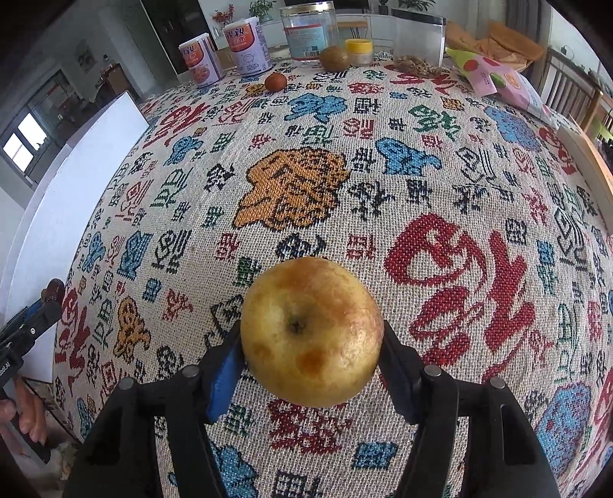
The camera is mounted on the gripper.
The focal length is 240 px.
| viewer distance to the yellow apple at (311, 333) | 74 millimeters |
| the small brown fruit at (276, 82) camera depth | 250 millimeters |
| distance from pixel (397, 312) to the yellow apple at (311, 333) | 74 millimeters |
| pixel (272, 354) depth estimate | 76 millimeters |
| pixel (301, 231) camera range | 162 millimeters |
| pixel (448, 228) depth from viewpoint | 145 millimeters |
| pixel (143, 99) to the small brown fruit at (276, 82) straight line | 585 millimeters |
